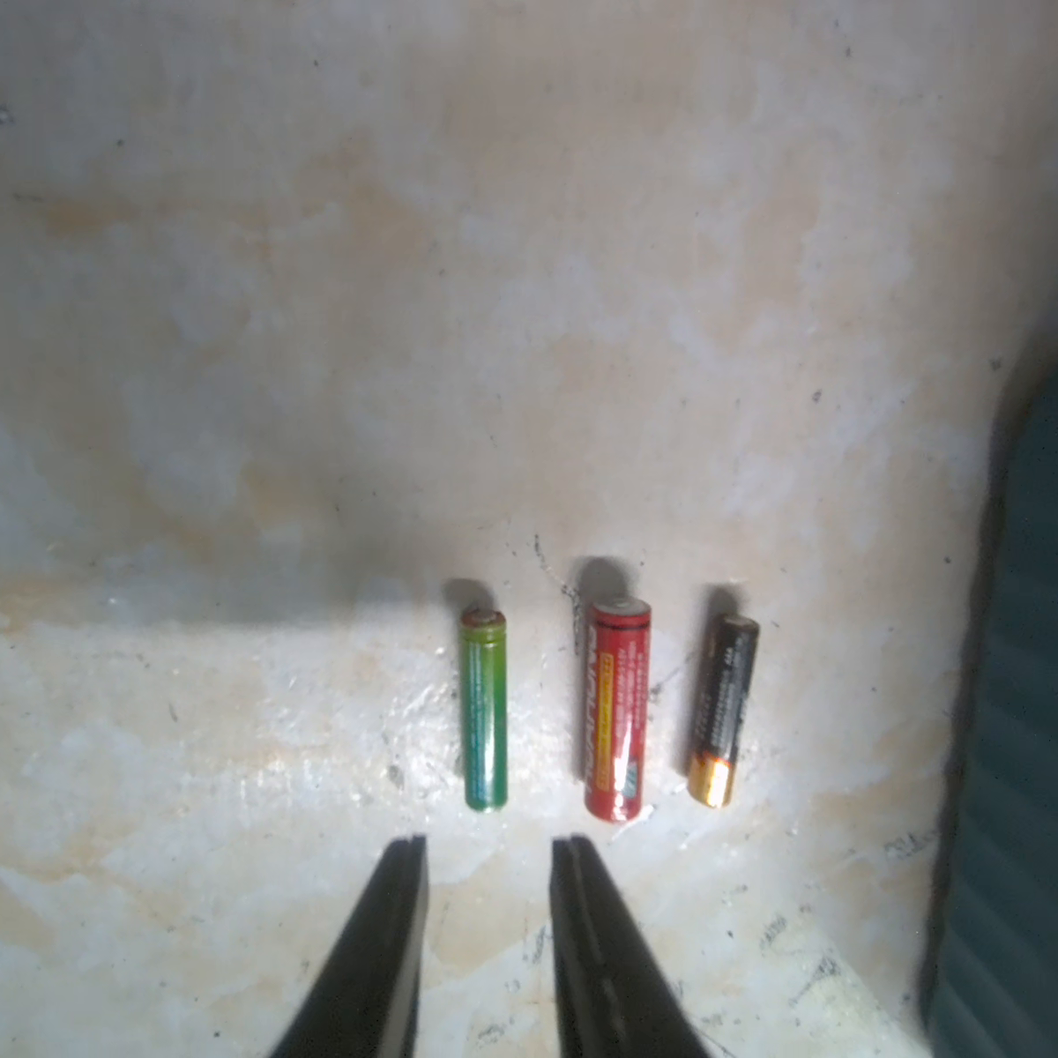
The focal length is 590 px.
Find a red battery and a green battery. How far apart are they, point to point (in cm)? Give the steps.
Red battery: pixel (616, 659), depth ≈ 12.7 cm
Green battery: pixel (481, 622), depth ≈ 12.8 cm
Difference in the image plane ≈ 3.0 cm
Depth difference = 12.8 − 12.7 = 0.1 cm
Straight-line distance = √(difference in the image plane² + depth difference²) = √(3.0² + 0.1²) = 3.0 cm
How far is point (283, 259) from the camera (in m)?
0.116
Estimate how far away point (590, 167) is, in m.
0.119
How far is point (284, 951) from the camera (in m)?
0.146
